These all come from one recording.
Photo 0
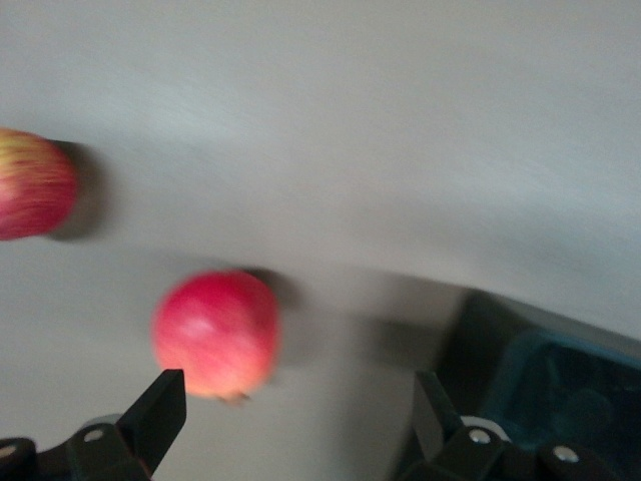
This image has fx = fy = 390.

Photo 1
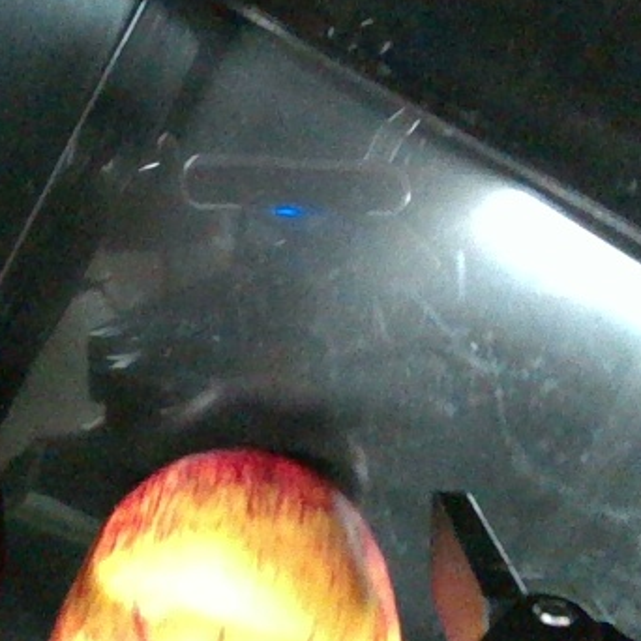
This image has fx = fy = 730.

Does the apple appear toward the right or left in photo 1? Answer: left
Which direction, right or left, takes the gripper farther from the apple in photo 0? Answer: right
